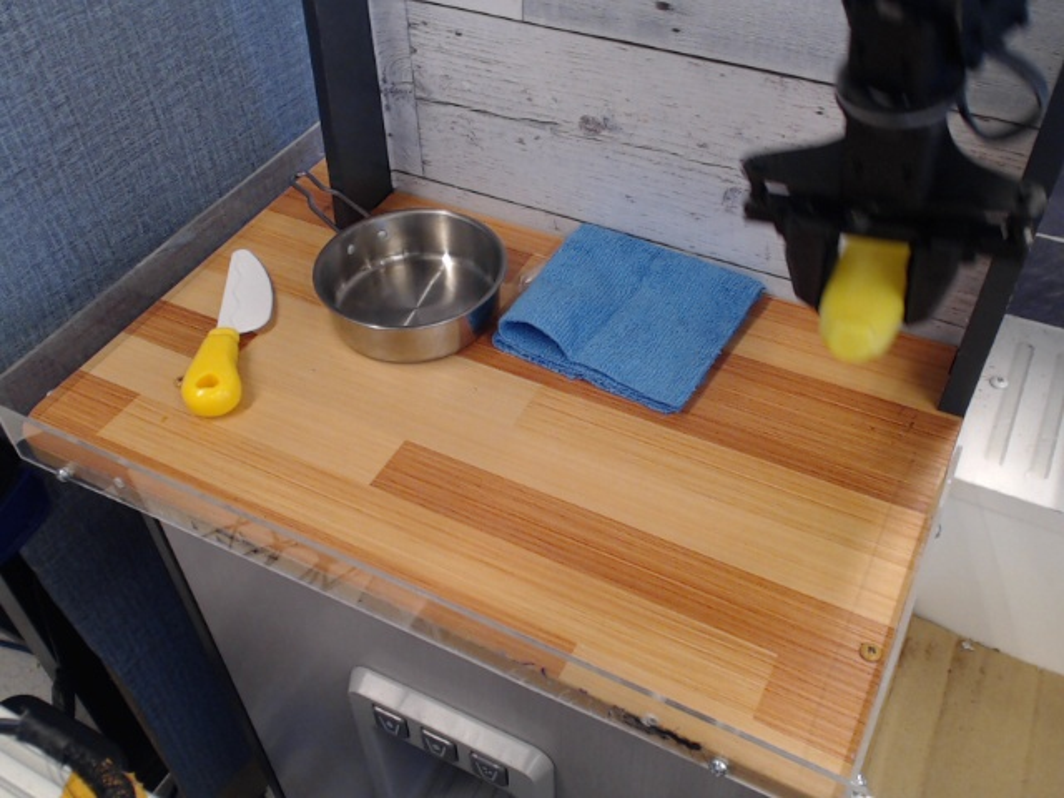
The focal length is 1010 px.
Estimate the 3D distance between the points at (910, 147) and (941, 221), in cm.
4.2
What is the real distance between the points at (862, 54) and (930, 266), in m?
0.091
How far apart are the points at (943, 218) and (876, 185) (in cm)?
3.0
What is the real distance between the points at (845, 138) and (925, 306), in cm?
8.4
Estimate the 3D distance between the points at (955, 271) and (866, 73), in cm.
8.8
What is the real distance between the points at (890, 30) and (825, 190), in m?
0.072
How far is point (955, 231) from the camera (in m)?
0.361
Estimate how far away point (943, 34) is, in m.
0.297
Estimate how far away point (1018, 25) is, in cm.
31.3
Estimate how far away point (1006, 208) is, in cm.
34.4
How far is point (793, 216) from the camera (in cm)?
37.9
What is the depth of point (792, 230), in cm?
38.0
